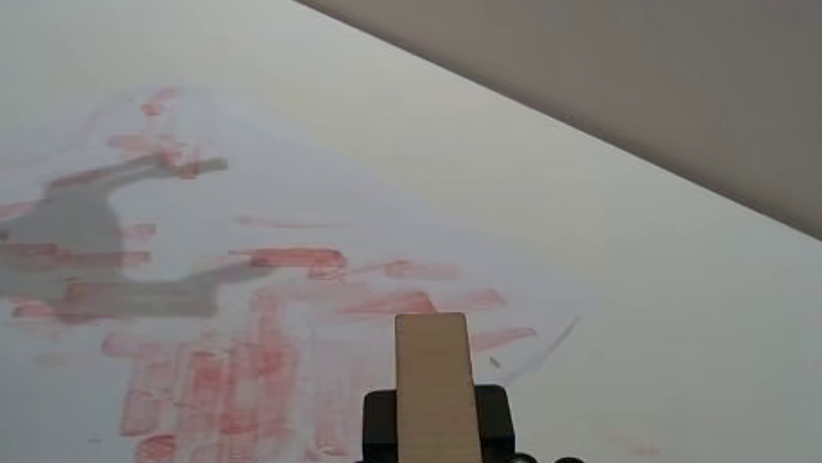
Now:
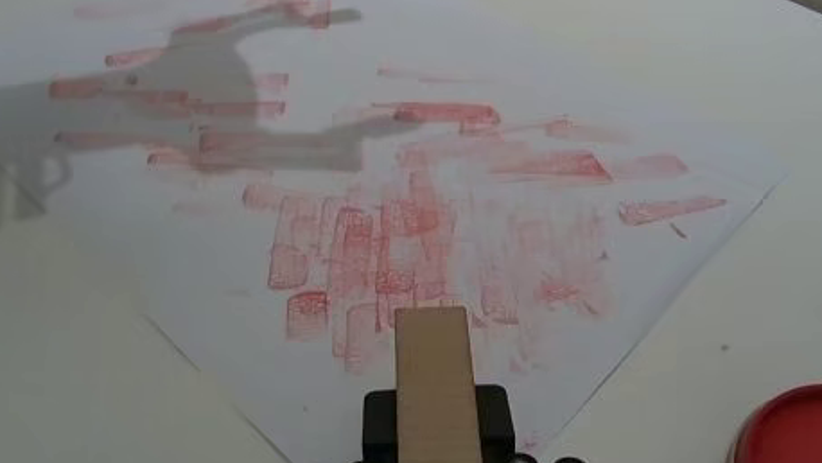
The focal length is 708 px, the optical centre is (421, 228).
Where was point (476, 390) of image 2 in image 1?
on the gripper
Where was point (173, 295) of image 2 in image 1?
[28, 446]
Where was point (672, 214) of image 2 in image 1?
[489, 345]
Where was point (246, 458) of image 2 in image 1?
out of view
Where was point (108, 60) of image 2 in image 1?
out of view
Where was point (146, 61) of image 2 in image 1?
[19, 215]
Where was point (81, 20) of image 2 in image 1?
out of view
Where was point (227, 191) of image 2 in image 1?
[88, 341]
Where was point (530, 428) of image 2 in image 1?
out of view
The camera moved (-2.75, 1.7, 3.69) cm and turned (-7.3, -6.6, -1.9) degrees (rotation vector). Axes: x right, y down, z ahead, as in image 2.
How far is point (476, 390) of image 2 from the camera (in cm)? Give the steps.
Same point in image 1: it moves with the camera, so can't triangulate
Depth by eye ≈ 16.1 cm
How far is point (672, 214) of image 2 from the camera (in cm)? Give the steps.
Same point in image 1: (489, 345)
Lens distortion: small
Corrected for the turn = (489, 345) rotated by (7.3, 6.6, 1.9) degrees = (569, 258)
Parallax in x = 569 − 672 = -103 px
Pixels from centre = 569 − 421 = 148 px
Depth = (focal length × move right − pixels from centre × move ahead) / parallax = (708 × (-2.75) − 148 × 3.69) / (-103) = (-1947 − 546.12) / (-103) = -2493.12 / (-103) = 24.2 cm
